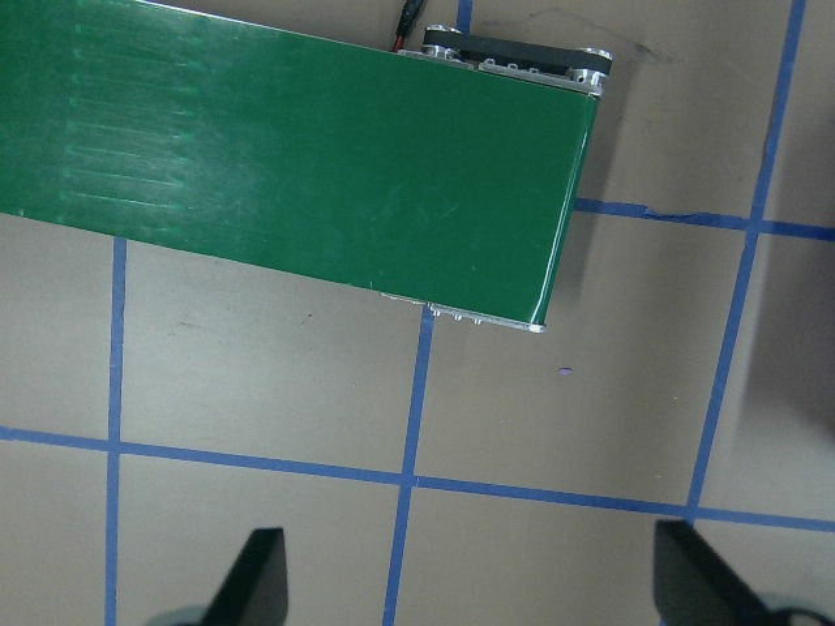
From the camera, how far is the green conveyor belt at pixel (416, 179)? Approx. 0.394m
